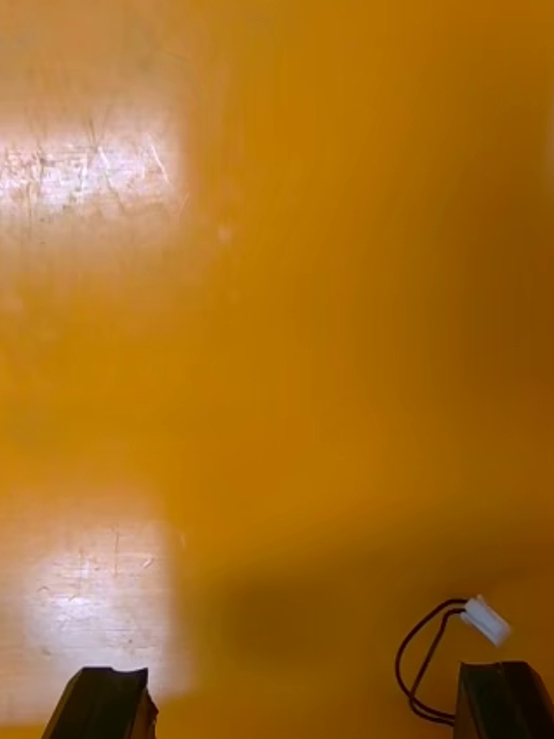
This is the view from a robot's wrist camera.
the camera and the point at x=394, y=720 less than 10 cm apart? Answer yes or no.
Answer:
no
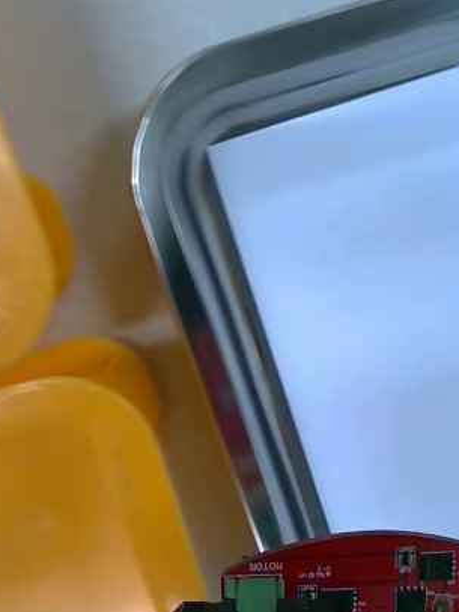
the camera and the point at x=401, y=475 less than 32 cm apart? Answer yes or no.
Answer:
yes
